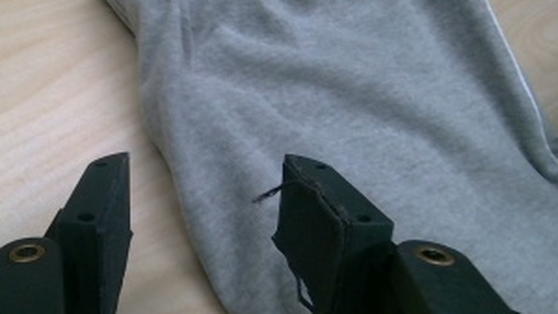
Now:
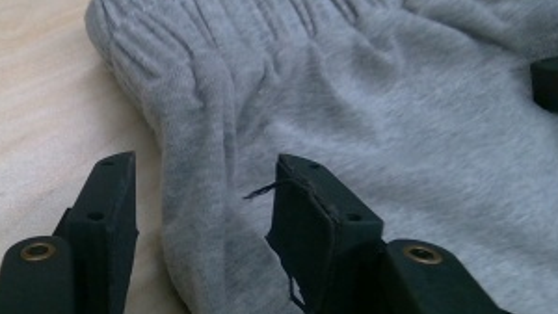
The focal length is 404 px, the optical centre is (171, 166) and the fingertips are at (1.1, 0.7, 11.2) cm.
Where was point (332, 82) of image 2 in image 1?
[262, 0]
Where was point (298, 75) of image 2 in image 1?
out of view
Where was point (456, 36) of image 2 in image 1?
out of view
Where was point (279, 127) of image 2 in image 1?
[225, 30]
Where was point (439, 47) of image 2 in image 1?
out of view
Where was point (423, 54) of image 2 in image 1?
out of view
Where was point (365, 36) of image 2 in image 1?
out of view
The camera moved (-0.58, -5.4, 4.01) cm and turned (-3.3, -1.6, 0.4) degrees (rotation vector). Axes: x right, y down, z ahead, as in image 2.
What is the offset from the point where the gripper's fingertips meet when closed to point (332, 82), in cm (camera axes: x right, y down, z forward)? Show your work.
Same point in image 1: (262, 0)
Lens distortion: small
Corrected for the turn = (262, 0) rotated by (3.3, 1.6, -0.4) degrees = (275, -30)
Shift in y = -30 - 82 = -112 px
Pixels from centre = -30 - 166 = -196 px
Depth = (focal length · move down - pixels from centre · move ahead) / shift = (404 · (-5.4) - (-196) · 4.01) / (-112) = (-2181.6 - (-785.96)) / (-112) = -1395.64 / (-112) = 12.5 cm
Right of the camera = (x - centre x) · depth / focal length = (332 - 171) · 12.5 / 404 = 5.0 cm
Down from the camera = (y - centre y) · depth / focal length = (82 - 166) · 12.5 / 404 = -2.6 cm
From the fingertips = (right, down, depth) - fingertips = (5.0, -2.6, 12.5) - (1.1, 0.7, 11.2) = (3.9, -3.3, 1.3) cm
Is that point where the fingertips would close? no
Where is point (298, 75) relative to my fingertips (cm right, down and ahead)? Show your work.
Same point in image 1: out of view, so can't triangulate
Estimated depth ≈ 13.5 cm
Right of the camera = (x - centre x) · depth / focal length = (298 - 171) · 13.5 / 404 = 4.2 cm
Down from the camera = (y - centre y) · depth / focal length = (75 - 166) · 13.5 / 404 = -3.0 cm
From the fingertips = (right, down, depth) - fingertips = (4.2, -3.0, 13.5) - (1.1, 0.7, 11.2) = (3.1, -3.7, 2.3) cm
Is that point where the fingertips would close? no
